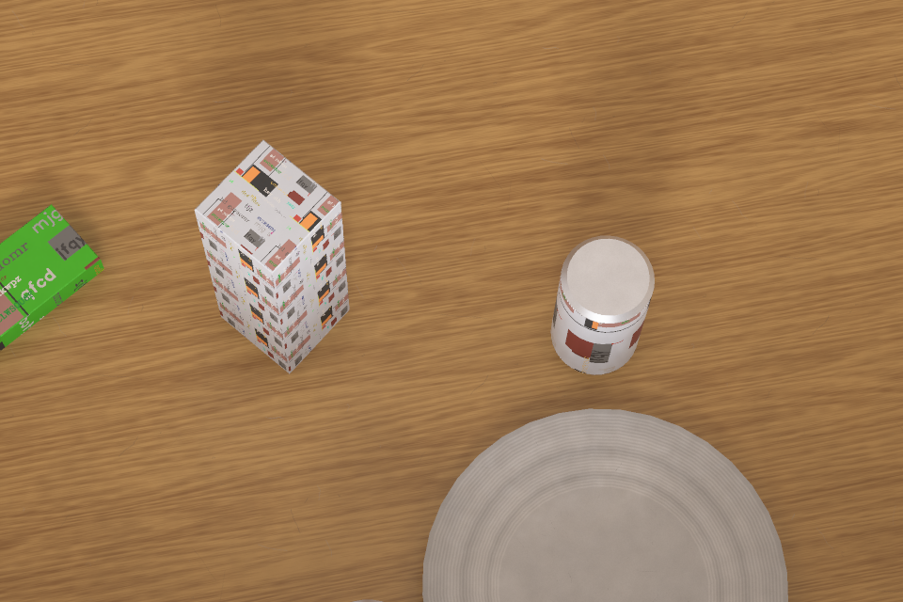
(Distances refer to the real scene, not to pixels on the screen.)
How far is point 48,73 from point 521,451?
48.3 cm

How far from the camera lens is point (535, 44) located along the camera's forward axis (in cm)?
167.3

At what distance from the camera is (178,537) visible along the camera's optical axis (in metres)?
1.528

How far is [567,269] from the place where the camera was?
4.841ft

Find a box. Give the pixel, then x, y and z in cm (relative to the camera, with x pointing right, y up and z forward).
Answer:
(276, 255), at (-11.5, 3.0, 138.2)

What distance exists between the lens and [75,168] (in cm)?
162.9

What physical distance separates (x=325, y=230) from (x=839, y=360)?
16.70 inches

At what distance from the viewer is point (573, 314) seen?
1480 millimetres

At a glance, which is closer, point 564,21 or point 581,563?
point 581,563

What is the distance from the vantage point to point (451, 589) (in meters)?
1.504

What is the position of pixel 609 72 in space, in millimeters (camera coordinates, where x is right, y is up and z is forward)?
(125, 181, 1666)

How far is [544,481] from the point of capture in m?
1.539

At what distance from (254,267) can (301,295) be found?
0.073 m

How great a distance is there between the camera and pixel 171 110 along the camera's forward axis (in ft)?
5.406

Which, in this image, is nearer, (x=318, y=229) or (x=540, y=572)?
(x=318, y=229)

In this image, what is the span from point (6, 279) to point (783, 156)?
604 mm

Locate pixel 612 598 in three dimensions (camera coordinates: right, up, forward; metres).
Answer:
(0.116, -0.214, 1.514)

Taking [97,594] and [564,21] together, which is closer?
[97,594]
